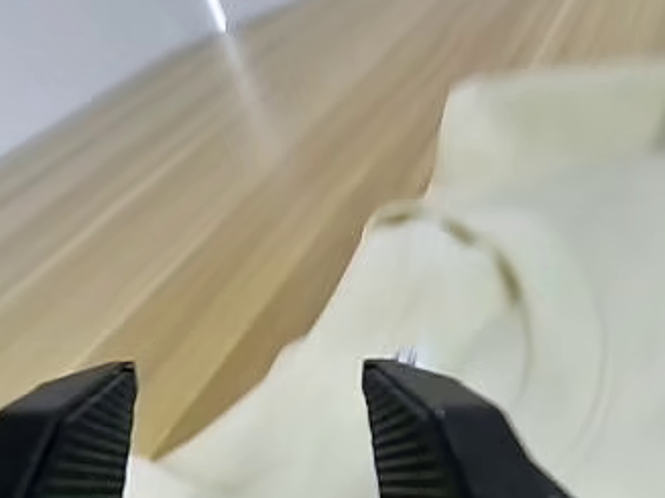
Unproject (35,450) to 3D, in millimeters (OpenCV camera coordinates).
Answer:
(-32, 22, 62)

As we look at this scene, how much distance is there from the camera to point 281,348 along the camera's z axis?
0.715 ft

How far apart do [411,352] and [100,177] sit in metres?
0.366

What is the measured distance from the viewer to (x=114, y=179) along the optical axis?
18.28 inches

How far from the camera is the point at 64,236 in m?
0.385

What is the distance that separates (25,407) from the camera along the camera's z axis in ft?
0.226

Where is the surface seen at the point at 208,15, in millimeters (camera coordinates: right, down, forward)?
(-192, -356, 959)

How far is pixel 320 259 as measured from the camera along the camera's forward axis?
26.6cm

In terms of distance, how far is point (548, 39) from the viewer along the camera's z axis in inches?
15.50

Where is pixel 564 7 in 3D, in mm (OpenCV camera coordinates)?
(141, -149, 430)

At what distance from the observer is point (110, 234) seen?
0.361 metres

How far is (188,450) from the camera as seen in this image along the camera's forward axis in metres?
0.176

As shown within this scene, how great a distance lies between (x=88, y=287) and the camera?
30.5 centimetres

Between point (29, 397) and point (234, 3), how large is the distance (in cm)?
99.0
